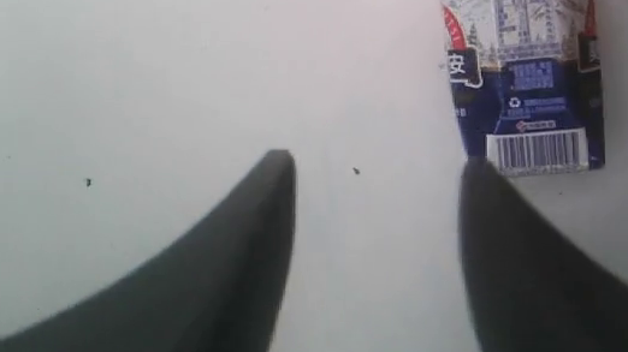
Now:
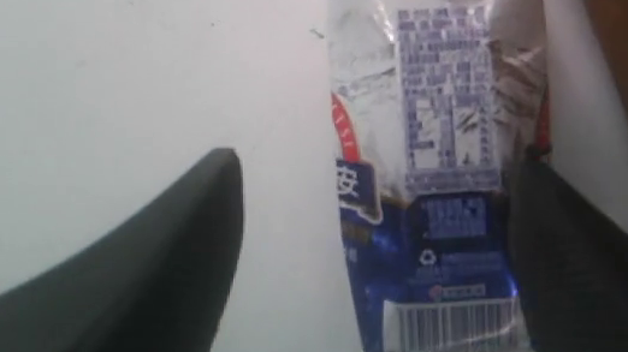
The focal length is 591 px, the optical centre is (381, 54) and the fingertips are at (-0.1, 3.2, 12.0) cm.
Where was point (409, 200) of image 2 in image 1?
[501, 65]
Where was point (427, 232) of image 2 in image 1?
[513, 86]
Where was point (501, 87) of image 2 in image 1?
out of view
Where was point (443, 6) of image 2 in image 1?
out of view
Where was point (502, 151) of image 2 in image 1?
[561, 32]
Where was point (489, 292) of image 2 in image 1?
[558, 125]
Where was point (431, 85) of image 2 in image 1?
out of view
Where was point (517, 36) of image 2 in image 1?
out of view
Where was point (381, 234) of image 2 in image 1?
[482, 93]
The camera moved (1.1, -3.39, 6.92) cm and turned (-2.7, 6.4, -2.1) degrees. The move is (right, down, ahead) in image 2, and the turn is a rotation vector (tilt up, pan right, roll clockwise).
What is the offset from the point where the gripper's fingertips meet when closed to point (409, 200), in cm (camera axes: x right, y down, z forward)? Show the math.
Same point in image 1: (501, 65)
Lens distortion: small
Without the rotation = (501, 65) rotated by (2.7, -6.4, 2.1) degrees = (434, 40)
Disparity in y = 40 − 200 = -160 px
Pixels from centre = 40 − 54 = -14 px
Depth = (focal length × move down − pixels from centre × move ahead) / disparity = (591 × (-3.39) − (-14) × 6.92) / (-160) = (-2003.49 − (-96.88)) / (-160) = -1906.61 / (-160) = 11.9 cm
Right of the camera = (x − centre x) × depth / focal length = (409 − 381) × 11.9 / 591 = 0.6 cm
Down from the camera = (y − centre y) × depth / focal length = (200 − 54) × 11.9 / 591 = 2.9 cm
From the fingertips = (right, down, depth) − fingertips = (0.6, 2.9, 11.9) − (-0.1, 3.2, 12.0) = (0.7, -0.3, -0.1) cm
Between the fingers? yes
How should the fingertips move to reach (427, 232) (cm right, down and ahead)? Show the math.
Same point in image 1: (513, 86)
Lens distortion: small
Without the rotation = (513, 86) rotated by (2.7, -6.4, 2.1) degrees = (444, 61)
Disparity in y = 61 − 232 = -171 px
Pixels from centre = 61 − 54 = 7 px
Depth = (focal length × move down − pixels from centre × move ahead) / disparity = (591 × (-3.39) − 7 × 6.92) / (-171) = (-2003.49 − 48.44) / (-171) = -2051.93 / (-171) = 12.0 cm
Right of the camera = (x − centre x) × depth / focal length = (427 − 381) × 12.0 / 591 = 0.9 cm
Down from the camera = (y − centre y) × depth / focal length = (232 − 54) × 12.0 / 591 = 3.6 cm
From the fingertips = (right, down, depth) − fingertips = (0.9, 3.6, 12.0) − (-0.1, 3.2, 12.0) = (1.0, 0.4, 0.0) cm
Between the fingers? yes
